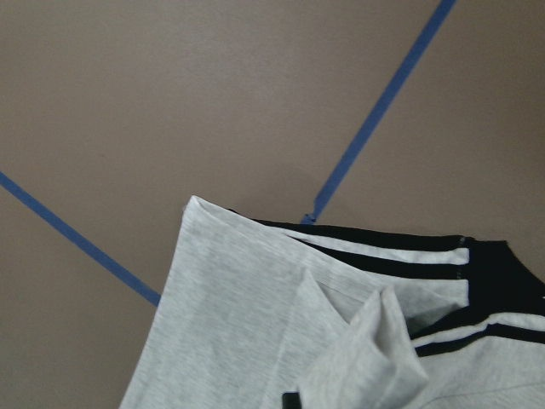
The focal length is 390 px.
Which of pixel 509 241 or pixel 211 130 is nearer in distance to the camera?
pixel 509 241

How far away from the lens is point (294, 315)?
0.299 m

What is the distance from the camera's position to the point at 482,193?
0.284m

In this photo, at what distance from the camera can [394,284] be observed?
0.285m

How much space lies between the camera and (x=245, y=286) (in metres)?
0.309

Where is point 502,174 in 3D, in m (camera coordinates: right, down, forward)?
(0.165, -0.021, 0.283)

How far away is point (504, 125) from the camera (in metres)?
0.286

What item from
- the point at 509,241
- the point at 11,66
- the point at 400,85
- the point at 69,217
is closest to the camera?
the point at 509,241

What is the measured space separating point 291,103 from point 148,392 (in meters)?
0.260

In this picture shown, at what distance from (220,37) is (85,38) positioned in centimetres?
13.6

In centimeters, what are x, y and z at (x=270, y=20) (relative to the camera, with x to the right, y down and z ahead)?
(-0.3, -15.3, 32.8)

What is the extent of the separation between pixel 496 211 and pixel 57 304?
1.189ft

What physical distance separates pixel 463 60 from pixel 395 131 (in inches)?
2.90

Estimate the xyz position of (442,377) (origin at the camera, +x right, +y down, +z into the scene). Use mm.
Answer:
(115, 119, 267)

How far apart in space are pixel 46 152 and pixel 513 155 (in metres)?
0.390

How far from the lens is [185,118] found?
0.335 m

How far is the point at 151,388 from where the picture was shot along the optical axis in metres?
0.317

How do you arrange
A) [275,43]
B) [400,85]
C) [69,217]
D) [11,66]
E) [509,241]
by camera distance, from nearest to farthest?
[509,241]
[400,85]
[275,43]
[69,217]
[11,66]

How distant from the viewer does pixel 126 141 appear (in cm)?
34.6

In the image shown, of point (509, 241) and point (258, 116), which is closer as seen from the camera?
point (509, 241)

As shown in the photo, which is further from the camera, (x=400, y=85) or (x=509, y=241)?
(x=400, y=85)

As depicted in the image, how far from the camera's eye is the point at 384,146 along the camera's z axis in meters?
0.301

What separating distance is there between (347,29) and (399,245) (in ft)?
0.581
